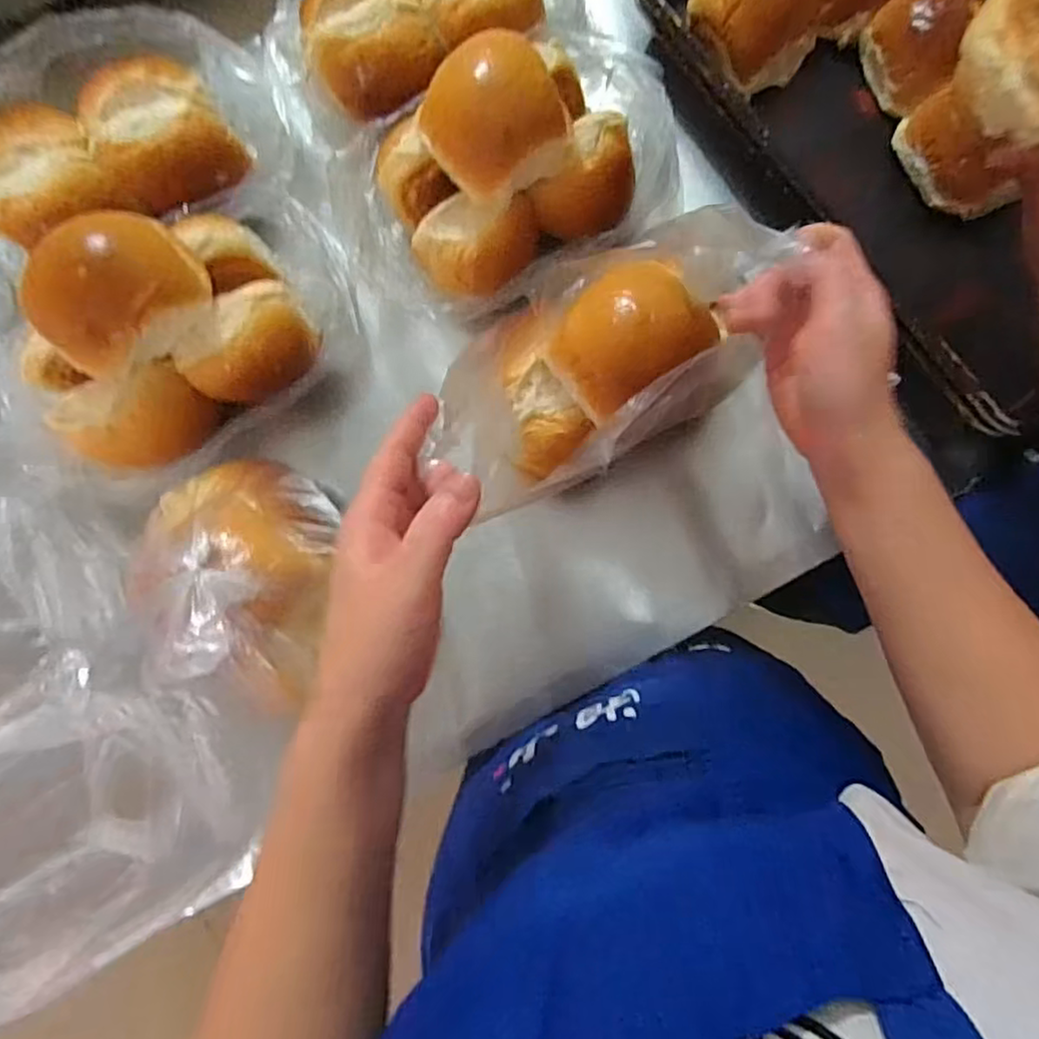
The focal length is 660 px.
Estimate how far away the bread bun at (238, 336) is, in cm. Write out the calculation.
Endpoints: (181, 374), (300, 302)
Actual span ≈ 13.0 cm
Apparent span = √((300 - 181)² + (374 - 302)²) = 139 px
Distance from the camera = focal length · actual span / apparent span = 660 · 13.0 / 139 = 61.7 cm
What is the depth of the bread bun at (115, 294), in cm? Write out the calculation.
Endpoints: (40, 336), (173, 234)
Actual span ≈ 13.4 cm
Apparent span = √((173 - 40)² + (336 - 234)²) = 168 px
Distance from the camera = focal length · actual span / apparent span = 660 · 13.4 / 168 = 52.6 cm
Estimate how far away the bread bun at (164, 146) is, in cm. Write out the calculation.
Endpoints: (111, 62), (202, 203)
Actual span ≈ 15.8 cm
Apparent span = √((202 - 111)² + (203 - 62)²) = 168 px
Distance from the camera = focal length · actual span / apparent span = 660 · 15.8 / 168 = 62.1 cm
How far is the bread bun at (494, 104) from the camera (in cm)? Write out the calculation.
Endpoints: (457, 47), (529, 184)
Actual span ≈ 13.3 cm
Apparent span = √((529 - 457)² + (184 - 47)²) = 155 px
Distance from the camera = focal length · actual span / apparent span = 660 · 13.3 / 155 = 56.6 cm
